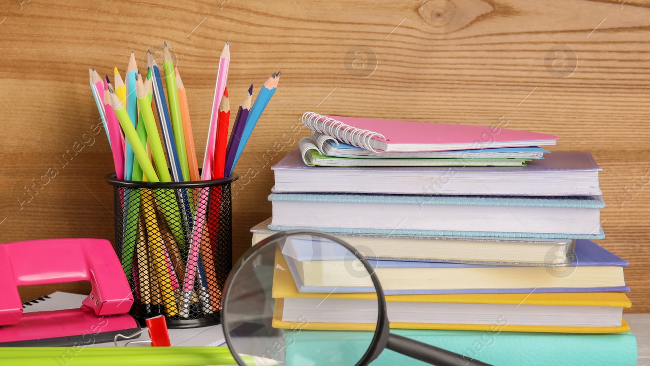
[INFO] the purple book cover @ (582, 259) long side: 20.0 centimeters
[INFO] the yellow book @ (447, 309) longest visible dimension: 20.6 centimeters
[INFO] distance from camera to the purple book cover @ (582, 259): 51.7 centimeters
